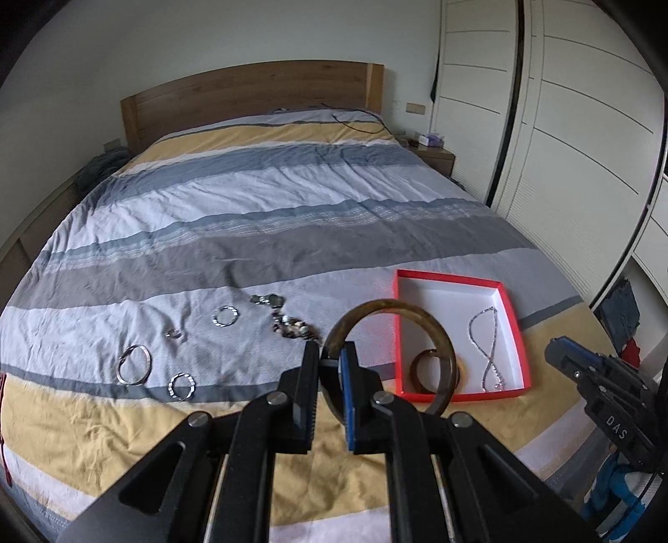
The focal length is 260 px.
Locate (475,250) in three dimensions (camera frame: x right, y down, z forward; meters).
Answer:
(0.328, -0.070, 0.513)

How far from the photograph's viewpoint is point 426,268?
18.11 inches

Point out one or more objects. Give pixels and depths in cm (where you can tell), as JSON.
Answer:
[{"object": "red box", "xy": [518, 334], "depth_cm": 31.7}, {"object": "striped bedspread", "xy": [251, 201], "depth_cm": 65.2}, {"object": "brown bangle", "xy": [393, 309]}, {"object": "white wardrobe", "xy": [564, 125]}, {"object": "silver chain necklace", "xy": [487, 347]}, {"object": "nightstand", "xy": [434, 157], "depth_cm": 154.9}]

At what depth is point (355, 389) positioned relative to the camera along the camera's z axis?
0.084m

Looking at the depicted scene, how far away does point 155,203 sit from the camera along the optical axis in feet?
2.219

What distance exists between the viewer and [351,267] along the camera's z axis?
1.507 feet

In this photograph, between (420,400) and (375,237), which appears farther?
(375,237)

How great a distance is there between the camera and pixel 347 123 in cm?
126.7

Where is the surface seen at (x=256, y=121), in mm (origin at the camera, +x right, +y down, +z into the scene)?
(-415, -895, 1195)

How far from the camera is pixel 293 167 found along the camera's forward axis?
2.802 ft

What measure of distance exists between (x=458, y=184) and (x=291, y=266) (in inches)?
64.68

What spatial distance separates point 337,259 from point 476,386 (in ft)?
1.068

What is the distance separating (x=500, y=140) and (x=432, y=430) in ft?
5.510

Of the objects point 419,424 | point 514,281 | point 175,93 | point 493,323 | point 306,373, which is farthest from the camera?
point 175,93

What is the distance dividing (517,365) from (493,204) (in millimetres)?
1430

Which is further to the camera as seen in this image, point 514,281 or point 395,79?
point 395,79

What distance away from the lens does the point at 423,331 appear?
365 millimetres

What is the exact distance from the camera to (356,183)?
2.471 ft
